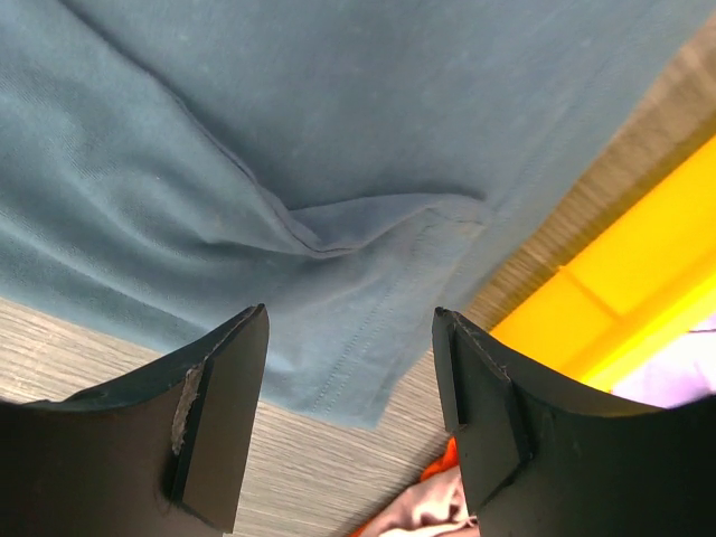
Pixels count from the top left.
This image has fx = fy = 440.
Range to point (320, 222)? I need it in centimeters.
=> 16.3
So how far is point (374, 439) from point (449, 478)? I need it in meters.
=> 0.043
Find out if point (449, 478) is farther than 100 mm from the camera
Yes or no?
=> Yes.
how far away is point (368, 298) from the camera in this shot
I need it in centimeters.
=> 18.8
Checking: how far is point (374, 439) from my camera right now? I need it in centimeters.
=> 23.2
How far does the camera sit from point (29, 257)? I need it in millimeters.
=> 155
